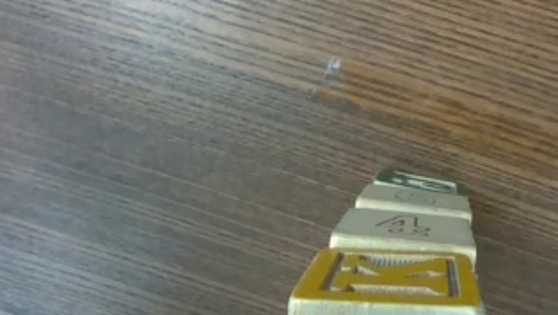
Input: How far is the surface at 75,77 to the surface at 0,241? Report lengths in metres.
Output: 0.073 metres
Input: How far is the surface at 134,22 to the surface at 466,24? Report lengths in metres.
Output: 0.122 metres
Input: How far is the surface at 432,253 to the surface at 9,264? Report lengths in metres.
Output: 0.196 metres
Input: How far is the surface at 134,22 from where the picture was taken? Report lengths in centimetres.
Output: 22.5 centimetres
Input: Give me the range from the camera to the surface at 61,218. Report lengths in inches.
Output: 9.5 inches
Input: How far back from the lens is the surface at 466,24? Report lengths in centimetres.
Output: 19.2 centimetres
